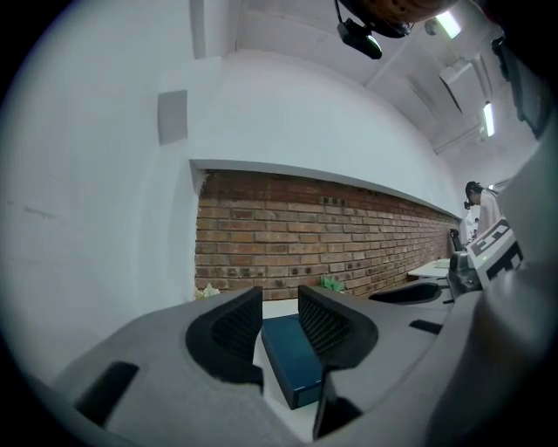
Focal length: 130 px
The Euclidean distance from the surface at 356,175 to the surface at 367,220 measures thirty-five centimetres.
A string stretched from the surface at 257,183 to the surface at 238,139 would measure twenty-five centimetres.
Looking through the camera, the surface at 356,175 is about sixty-nine centimetres away.
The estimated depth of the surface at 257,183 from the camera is seventy-one centimetres.
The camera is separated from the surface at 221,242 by sixty-one centimetres.
